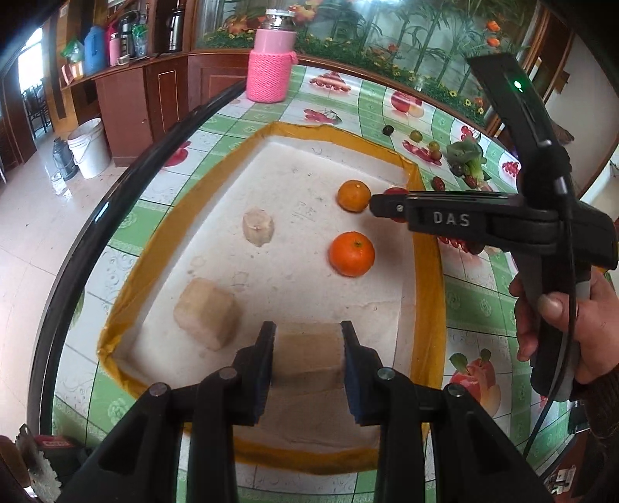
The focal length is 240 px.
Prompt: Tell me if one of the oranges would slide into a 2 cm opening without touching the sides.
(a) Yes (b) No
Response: (b)

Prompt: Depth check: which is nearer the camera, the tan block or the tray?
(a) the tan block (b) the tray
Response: (a)

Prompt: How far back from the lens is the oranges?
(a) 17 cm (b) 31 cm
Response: (a)

